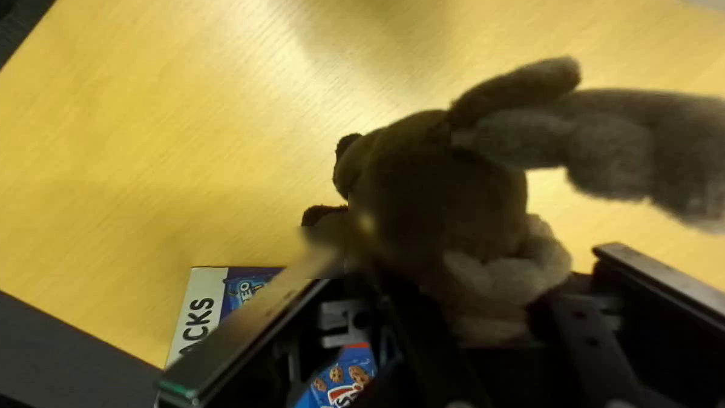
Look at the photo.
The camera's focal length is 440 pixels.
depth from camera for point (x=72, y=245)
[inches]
18.1 inches

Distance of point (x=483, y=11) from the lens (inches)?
14.9 inches

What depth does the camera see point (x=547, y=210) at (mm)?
508 millimeters

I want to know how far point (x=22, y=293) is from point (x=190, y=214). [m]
0.216 meters

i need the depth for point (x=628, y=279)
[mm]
117 millimeters

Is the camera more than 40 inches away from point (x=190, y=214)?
no

